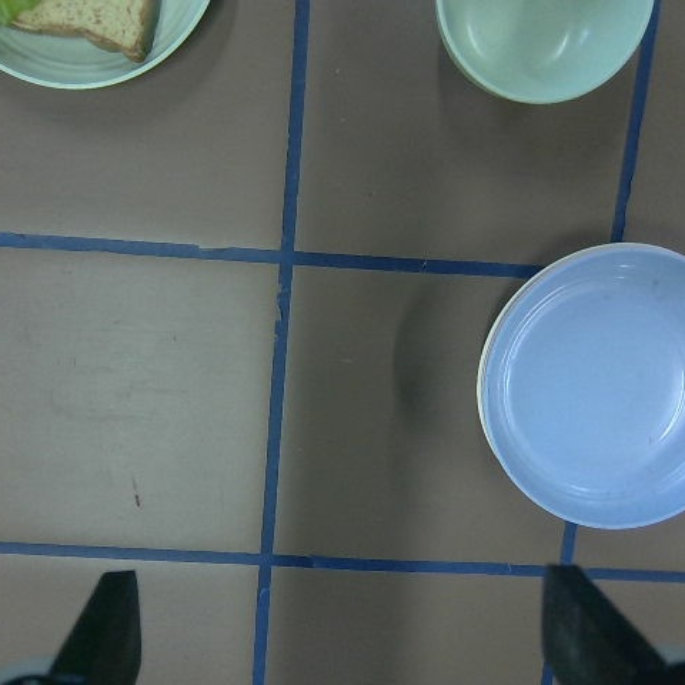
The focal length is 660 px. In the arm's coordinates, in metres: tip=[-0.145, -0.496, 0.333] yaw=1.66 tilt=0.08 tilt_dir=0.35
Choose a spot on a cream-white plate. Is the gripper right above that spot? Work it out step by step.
Cream-white plate: pixel (44, 60)
Where the gripper would land: (292, 339)
Offset right in the image ~ -0.169 m
Offset up in the image ~ 0.197 m
Image right, in the arm's axes = (cos(yaw), sin(yaw)) = (cos(1.66), sin(1.66)) = (-0.089, 0.996)
Image up, in the arm's axes = (-sin(yaw), cos(yaw)) = (-0.996, -0.089)
Move = offset right * image right + offset up * image up = -0.169 * (-0.089, 0.996) + 0.197 * (-0.996, -0.089) = (-0.181, -0.186) m
New position = tip + move = (-0.145, -0.496) + (-0.181, -0.186) = (-0.326, -0.682) m
Distance to move = sqrt((-0.181)**2 + (-0.186)**2) = 0.260 m
Lined up (within 0.02 m)? 0.260 >= 0.02, so no
